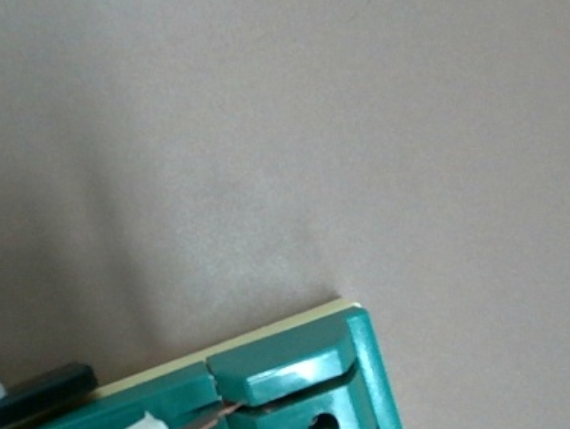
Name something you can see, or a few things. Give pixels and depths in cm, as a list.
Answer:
- raised green housing (303, 394): 15.6 cm

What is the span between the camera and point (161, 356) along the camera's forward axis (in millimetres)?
189

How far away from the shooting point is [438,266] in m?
0.215

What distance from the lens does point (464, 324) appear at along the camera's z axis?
216 millimetres

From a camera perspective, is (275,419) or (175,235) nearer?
(275,419)

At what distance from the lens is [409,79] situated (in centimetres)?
21.6

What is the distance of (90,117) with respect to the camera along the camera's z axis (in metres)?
0.189

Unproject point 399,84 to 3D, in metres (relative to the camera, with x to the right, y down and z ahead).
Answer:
(0.039, -0.045, 0.215)

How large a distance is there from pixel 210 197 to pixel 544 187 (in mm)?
124

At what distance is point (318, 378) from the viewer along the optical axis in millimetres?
154

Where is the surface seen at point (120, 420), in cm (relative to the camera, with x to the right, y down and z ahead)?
(-4.6, 5.8, 15.7)

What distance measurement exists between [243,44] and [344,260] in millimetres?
80

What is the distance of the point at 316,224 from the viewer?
8.07 inches

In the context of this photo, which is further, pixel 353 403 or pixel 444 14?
pixel 444 14

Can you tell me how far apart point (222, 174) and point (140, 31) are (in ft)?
0.175

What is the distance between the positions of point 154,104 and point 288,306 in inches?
3.18

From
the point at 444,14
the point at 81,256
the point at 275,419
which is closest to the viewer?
the point at 275,419

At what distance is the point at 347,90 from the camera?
0.210 meters
